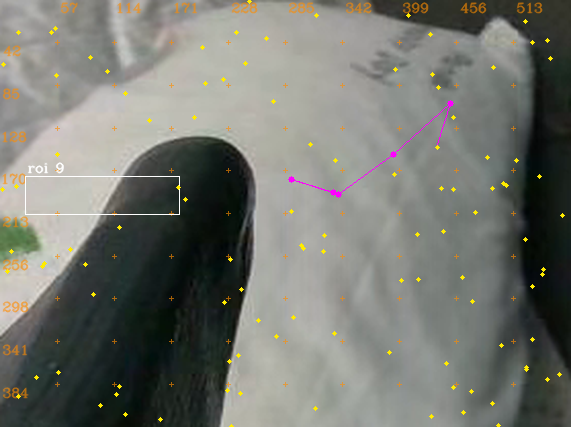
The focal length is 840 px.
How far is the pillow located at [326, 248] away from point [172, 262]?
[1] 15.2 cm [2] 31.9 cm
2
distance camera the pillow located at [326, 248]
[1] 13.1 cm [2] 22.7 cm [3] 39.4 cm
3
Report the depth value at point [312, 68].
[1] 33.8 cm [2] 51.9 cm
2
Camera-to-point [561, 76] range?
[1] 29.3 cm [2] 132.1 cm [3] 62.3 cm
3
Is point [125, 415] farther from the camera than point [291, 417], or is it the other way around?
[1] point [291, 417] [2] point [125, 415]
1
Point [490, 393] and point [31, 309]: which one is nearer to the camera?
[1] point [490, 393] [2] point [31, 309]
2
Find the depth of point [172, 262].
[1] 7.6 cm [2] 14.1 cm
1
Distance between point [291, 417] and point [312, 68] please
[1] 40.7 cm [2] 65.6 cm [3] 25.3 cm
3
